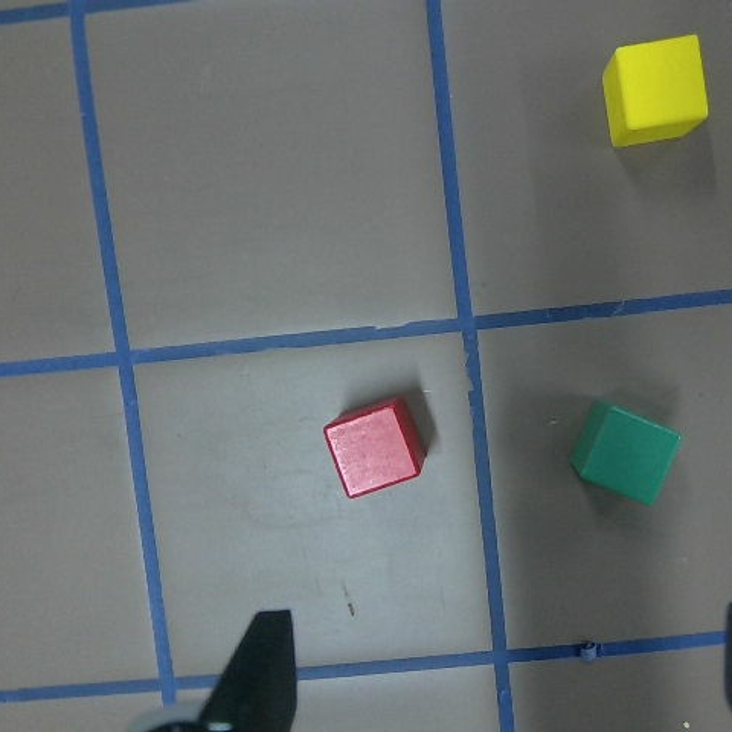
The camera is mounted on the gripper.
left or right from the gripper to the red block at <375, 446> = left
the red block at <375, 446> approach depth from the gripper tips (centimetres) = 28
